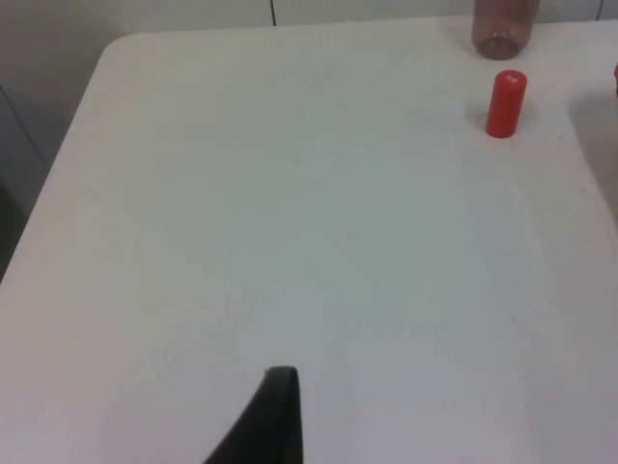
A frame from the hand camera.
Query: Distance between the translucent purple cup at (x=502, y=23) and the red cylinder at (x=504, y=102) please
Result: In the real scene, the translucent purple cup and the red cylinder are separated by 140 mm, point to point.
Query: Can you tell me which is farther away, the red cylinder or the translucent purple cup?
Result: Looking at the red cylinder and the translucent purple cup, the one further back is the translucent purple cup.
Query: Figure out the length of the red cylinder.
Result: Measured along its longest side, the red cylinder is about 67 mm.
Query: Estimate the red cylinder's real width, not how big it looks in the image.
Result: A grasp on the red cylinder requires a jaw opening of about 28 mm.
